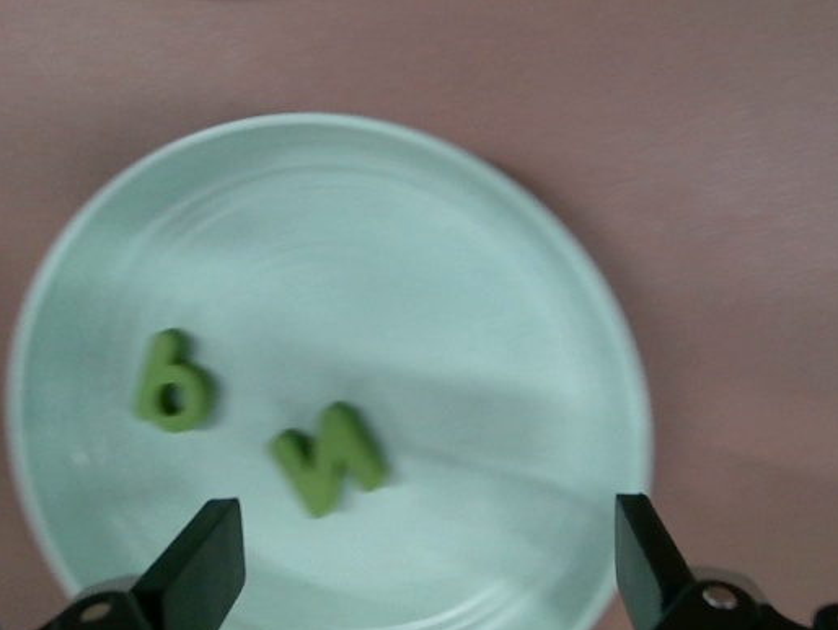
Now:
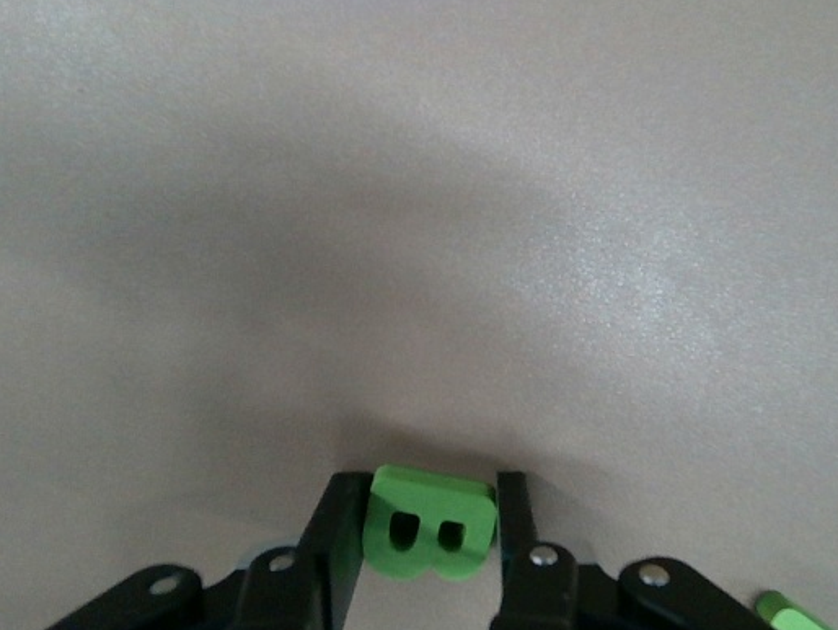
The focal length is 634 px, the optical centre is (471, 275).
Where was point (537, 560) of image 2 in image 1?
on the gripper
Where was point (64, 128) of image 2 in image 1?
out of view
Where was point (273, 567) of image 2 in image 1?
on the gripper
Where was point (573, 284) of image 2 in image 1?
out of view
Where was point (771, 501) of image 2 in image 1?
out of view
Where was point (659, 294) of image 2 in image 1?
out of view
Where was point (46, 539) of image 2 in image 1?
out of view
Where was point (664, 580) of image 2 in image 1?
on the gripper
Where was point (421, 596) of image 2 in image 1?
out of view
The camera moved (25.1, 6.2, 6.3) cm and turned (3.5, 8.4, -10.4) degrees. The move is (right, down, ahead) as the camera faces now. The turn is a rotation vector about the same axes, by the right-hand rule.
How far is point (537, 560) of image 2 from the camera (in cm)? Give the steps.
Same point in image 1: it moves with the camera, so can't triangulate
Depth by eye ~ 11.5 cm
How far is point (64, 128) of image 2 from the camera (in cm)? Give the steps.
Same point in image 1: out of view, so can't triangulate
Depth by eye ~ 14.6 cm
